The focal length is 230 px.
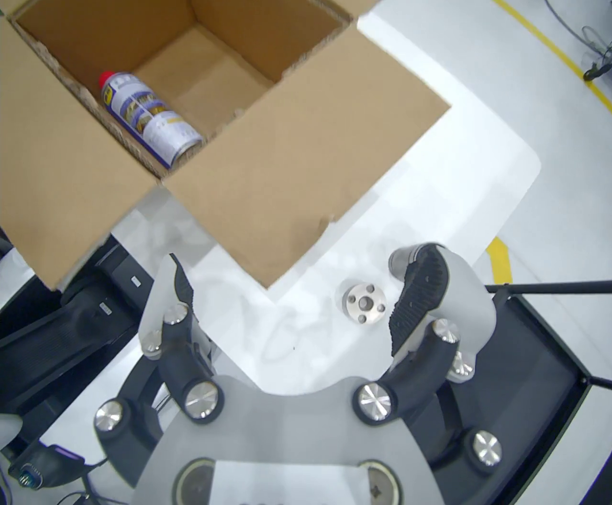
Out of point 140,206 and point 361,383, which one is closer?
point 361,383

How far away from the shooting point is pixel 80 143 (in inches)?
6.53

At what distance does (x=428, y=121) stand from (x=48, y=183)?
319 mm

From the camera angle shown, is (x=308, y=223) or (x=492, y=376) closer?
(x=308, y=223)

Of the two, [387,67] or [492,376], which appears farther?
[492,376]

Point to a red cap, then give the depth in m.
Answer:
(105, 77), 0.278 m

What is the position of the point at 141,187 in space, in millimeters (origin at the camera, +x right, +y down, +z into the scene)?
(-129, -51, 168)

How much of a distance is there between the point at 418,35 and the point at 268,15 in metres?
1.47

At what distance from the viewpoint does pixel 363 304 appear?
0.33 meters

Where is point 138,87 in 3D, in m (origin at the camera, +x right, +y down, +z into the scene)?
(-0.225, -0.220, 0.272)

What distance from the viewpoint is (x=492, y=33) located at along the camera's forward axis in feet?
3.97

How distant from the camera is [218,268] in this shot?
0.33 m

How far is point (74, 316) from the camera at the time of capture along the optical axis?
1.880 ft

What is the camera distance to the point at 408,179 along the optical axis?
0.36 meters

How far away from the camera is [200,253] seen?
326mm

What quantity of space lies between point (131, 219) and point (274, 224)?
0.28m

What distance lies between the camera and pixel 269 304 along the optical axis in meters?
0.33

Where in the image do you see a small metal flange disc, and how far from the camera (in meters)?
(364,303), 0.327 meters

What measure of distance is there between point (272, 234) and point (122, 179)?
0.415 feet
